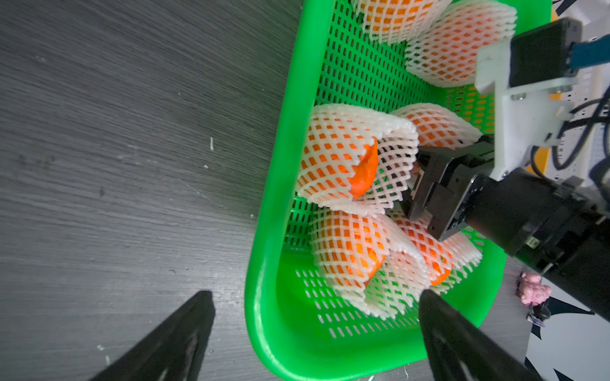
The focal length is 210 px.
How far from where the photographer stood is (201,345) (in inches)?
3.47

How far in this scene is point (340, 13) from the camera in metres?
0.195

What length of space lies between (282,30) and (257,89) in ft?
0.183

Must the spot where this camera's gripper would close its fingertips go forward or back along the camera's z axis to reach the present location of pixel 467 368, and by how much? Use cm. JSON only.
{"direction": "back", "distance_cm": 2.9}

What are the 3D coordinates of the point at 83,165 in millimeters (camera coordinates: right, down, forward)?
(-148, -11, 138)

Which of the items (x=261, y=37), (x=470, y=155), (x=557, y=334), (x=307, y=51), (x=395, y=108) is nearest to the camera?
(x=307, y=51)

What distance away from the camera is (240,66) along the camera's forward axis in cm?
17.7

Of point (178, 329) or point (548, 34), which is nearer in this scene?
point (178, 329)

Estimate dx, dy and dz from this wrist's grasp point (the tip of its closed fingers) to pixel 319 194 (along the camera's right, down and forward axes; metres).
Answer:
(0.006, -0.043, 0.060)

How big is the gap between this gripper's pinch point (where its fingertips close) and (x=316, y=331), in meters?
0.059

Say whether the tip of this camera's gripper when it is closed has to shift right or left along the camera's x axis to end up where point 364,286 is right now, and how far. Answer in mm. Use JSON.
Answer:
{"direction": "right", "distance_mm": 41}

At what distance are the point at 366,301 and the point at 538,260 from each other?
0.379ft

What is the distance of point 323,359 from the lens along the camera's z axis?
12.4cm

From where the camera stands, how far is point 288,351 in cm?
11.2

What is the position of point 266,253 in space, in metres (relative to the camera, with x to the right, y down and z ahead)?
(-0.021, 0.031, 0.101)

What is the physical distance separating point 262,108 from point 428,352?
18.6cm

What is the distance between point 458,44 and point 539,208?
15.9cm

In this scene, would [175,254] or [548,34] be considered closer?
[548,34]

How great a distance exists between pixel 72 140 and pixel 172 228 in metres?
0.079

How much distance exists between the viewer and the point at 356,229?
16.3 cm

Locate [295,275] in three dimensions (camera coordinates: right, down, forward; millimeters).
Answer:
(-12, 72, 177)

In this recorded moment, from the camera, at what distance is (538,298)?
0.477 meters

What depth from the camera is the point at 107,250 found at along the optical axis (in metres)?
0.148

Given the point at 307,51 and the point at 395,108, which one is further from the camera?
the point at 395,108

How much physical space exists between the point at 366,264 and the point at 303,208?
0.074m

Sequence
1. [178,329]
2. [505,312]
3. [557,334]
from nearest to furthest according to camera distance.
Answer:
[178,329] < [505,312] < [557,334]

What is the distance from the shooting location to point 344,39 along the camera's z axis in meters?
0.201
